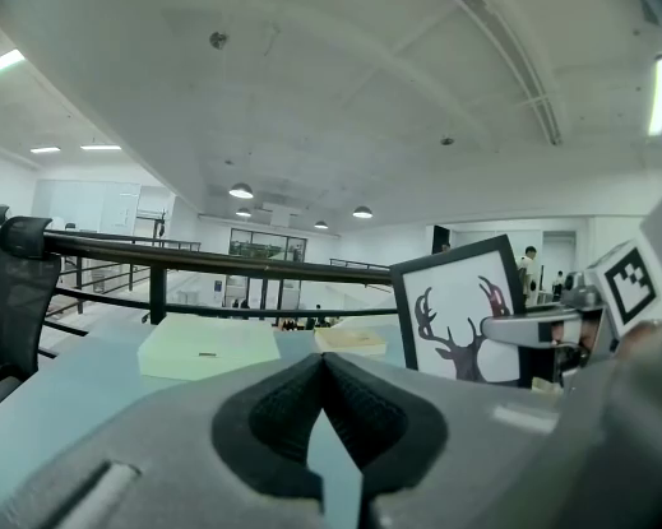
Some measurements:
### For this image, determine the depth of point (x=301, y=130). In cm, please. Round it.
307 cm

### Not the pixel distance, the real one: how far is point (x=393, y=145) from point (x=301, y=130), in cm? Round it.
175 cm

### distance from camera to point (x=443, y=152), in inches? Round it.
120 in

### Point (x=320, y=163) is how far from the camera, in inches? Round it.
162 in

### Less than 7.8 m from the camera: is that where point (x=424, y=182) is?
Yep

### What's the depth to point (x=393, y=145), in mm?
3236 mm

